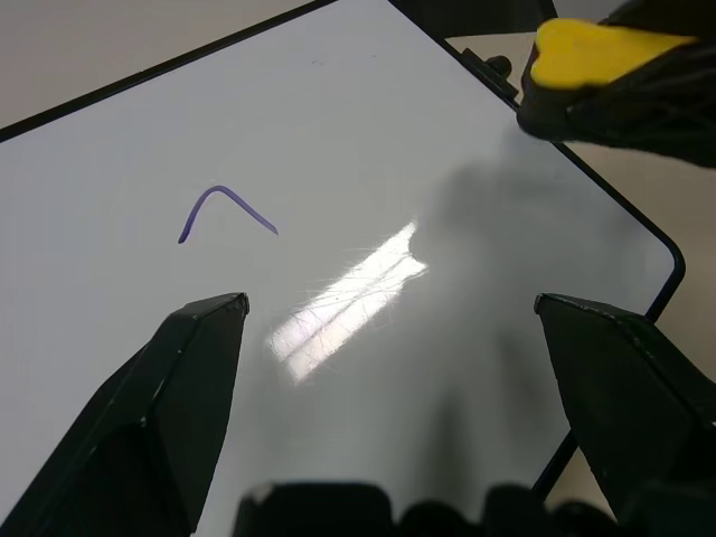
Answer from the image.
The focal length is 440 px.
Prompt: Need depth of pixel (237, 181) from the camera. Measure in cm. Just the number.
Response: 16.8

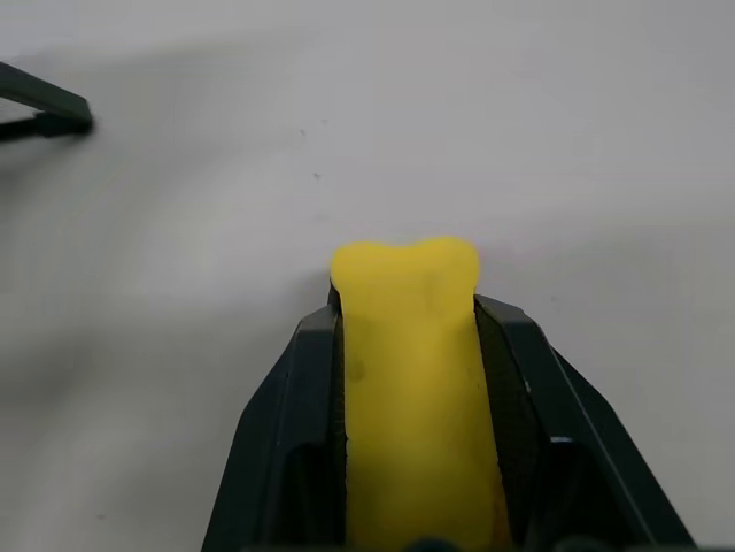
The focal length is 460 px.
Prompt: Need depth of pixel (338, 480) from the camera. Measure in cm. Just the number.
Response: 6.5

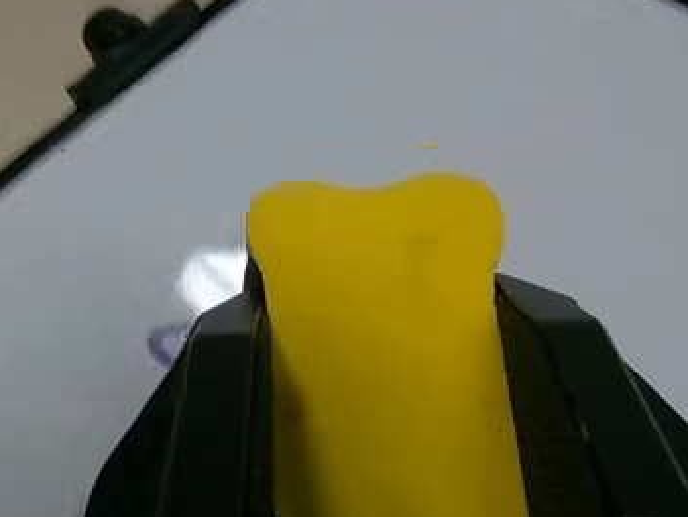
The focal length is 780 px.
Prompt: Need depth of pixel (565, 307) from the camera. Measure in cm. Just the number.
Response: 9.1

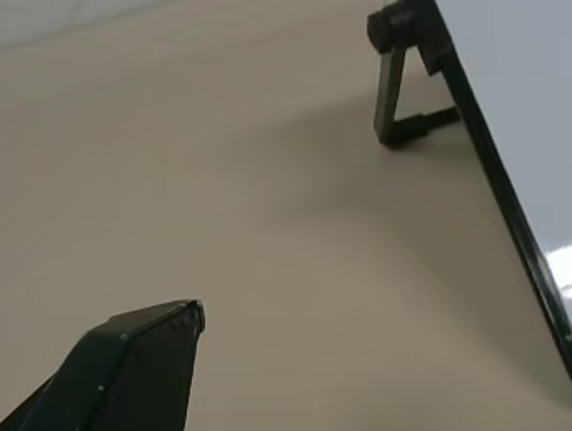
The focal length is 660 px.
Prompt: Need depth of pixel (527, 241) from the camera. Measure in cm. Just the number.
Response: 17.9

